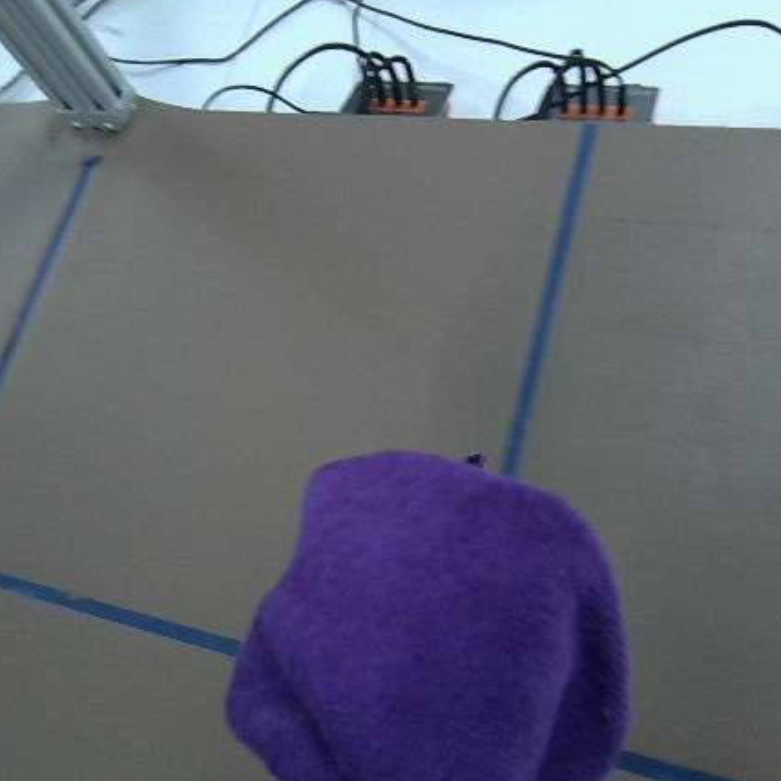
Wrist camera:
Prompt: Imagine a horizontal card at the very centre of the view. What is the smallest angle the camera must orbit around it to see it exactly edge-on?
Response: 61 degrees

